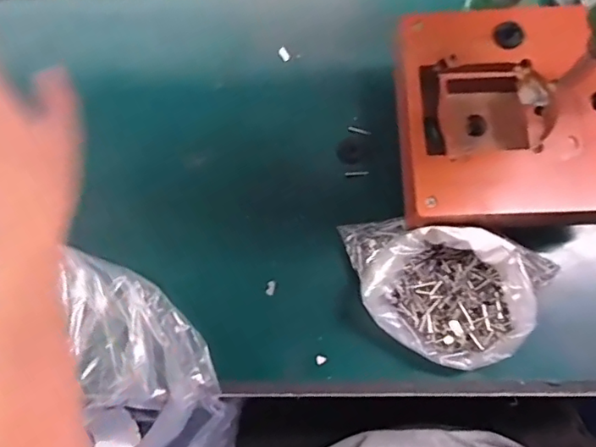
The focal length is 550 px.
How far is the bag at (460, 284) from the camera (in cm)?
41.0
